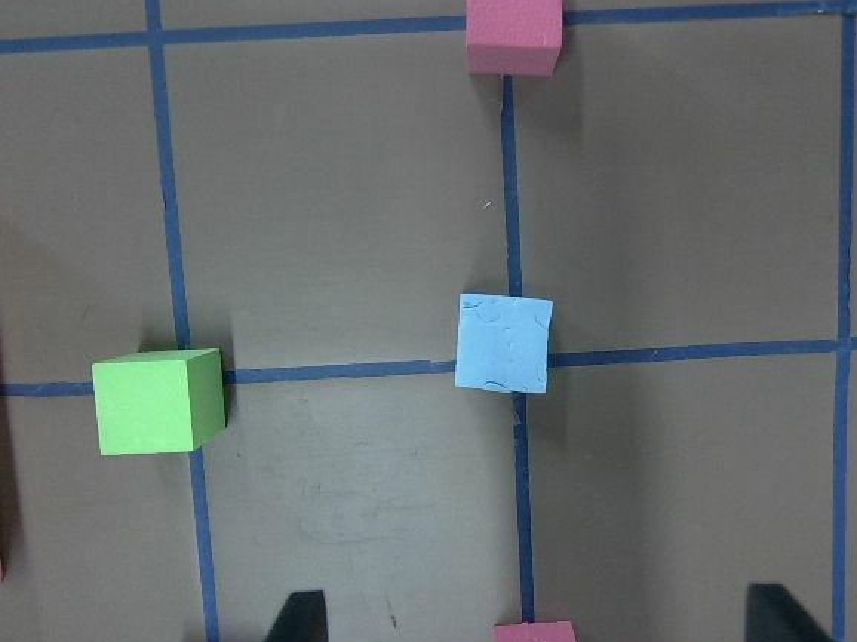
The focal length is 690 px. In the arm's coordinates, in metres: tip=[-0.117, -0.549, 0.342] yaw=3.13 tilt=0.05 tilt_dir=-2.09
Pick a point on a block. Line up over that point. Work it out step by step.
Block: pixel (159, 401)
Where the gripper would land: (487, 401)
Gap right in the image ≈ -0.210 m
Gap up in the image ≈ 0.016 m
Image right, in the arm's axes = (cos(yaw), sin(yaw)) = (cos(3.13), sin(3.13)) = (-1.000, 0.012)
Image up, in the arm's axes = (-sin(yaw), cos(yaw)) = (-0.012, -1.000)
Move = gap right × image right + gap up × image up = -0.210 × (-1.000, 0.012) + 0.016 × (-0.012, -1.000) = (0.210, -0.019) m
New position = tip + move = (-0.117, -0.549) + (0.210, -0.019) = (0.093, -0.568) m
Length of the move = √(0.210² + (-0.019)²) = 0.211 m
Lined up to begin with (within 0.02 m)? 0.211 ≥ 0.02, so no
